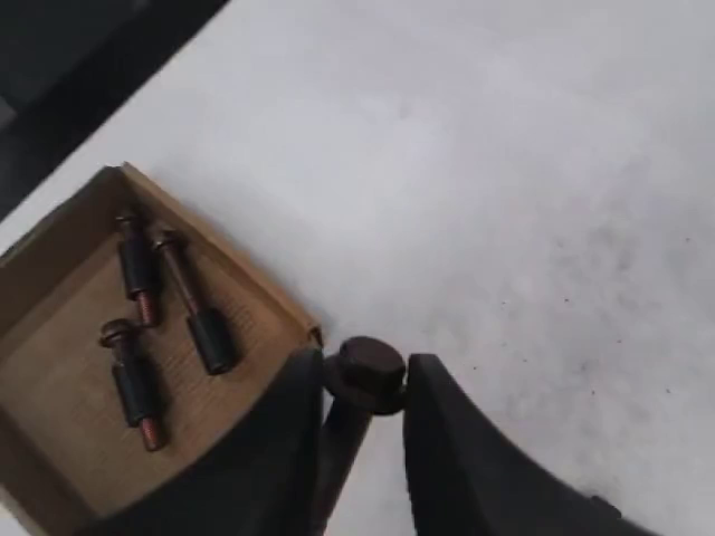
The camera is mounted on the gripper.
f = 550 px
Query: For this image, determine the depth of pixel <279, 243>. Roughly is fine. Tell me briefly.
Result: 332 mm, roughly.
Query: In three-dimensional space, how far apart are pixel <356, 423> and pixel <75, 506>? Roughly is fine. Tell me briefly.
Result: Around 229 mm.
Query: Of the two, pixel <610, 114> and pixel <140, 443>, which is closest to the camera? Answer in a sentence.
Result: That's pixel <140, 443>.
Query: how far away is pixel <121, 500> from the camera in this shot
Roughly is fine. Tell me briefly.
Result: Depth: 283 mm.
